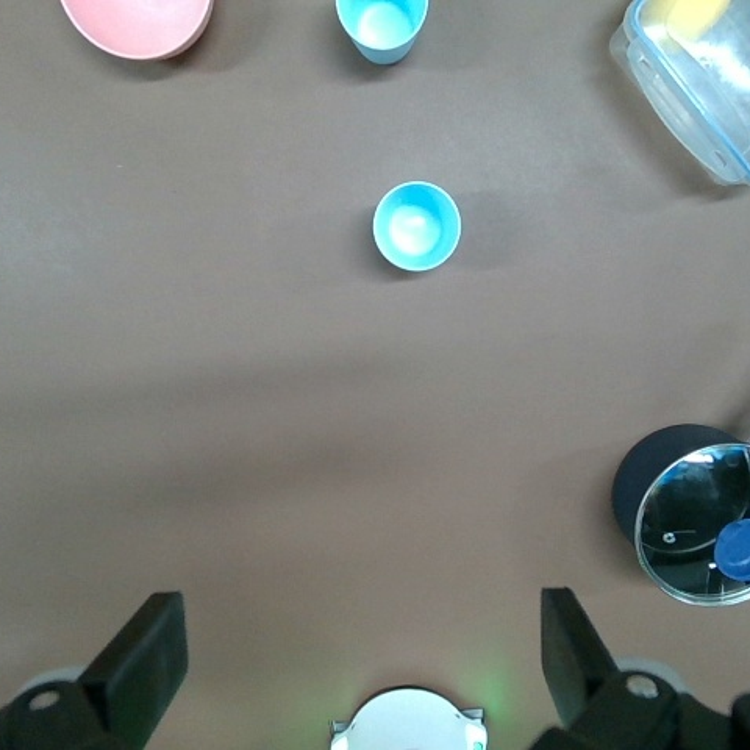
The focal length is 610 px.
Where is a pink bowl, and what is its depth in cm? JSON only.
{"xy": [136, 30], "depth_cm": 55.4}
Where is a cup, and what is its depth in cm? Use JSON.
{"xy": [382, 27], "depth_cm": 56.3}
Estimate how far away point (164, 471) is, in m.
0.663
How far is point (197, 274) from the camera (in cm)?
61.9
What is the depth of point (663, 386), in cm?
64.5
